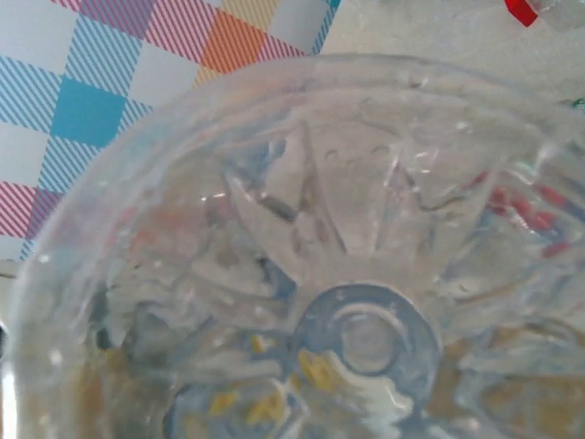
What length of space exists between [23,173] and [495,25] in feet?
2.07

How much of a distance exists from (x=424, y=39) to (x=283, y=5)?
28.8 cm

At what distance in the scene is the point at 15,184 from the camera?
58.7cm

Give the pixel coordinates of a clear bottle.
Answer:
[320, 283]

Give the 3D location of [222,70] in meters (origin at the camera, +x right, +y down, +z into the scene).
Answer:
(-0.113, -0.239, 0.652)

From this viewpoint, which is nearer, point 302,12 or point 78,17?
point 78,17

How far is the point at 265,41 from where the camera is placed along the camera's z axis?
66.4 centimetres

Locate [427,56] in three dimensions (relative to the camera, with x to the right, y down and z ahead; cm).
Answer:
(15.2, -18.3, 45.3)

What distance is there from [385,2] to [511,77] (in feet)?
0.81

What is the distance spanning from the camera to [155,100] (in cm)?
62.6

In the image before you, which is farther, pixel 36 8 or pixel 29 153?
pixel 29 153

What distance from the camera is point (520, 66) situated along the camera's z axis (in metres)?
0.36

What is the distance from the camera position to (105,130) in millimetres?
612

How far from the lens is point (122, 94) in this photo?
60.2 cm

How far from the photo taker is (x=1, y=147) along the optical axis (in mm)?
561

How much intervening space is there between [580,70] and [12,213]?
0.71m

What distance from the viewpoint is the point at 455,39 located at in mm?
424

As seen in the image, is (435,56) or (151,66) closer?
(435,56)
